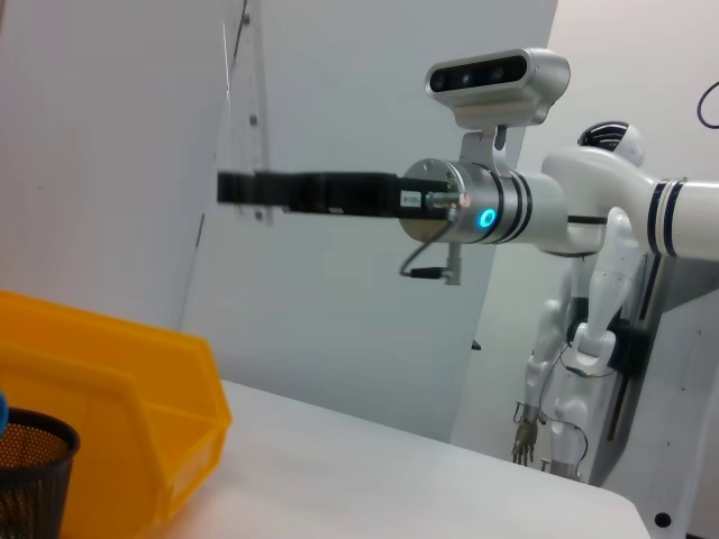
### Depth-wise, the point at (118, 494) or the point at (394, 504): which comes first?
the point at (118, 494)

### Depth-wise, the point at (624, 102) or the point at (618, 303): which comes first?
the point at (618, 303)

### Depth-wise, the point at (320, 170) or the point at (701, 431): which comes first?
the point at (320, 170)

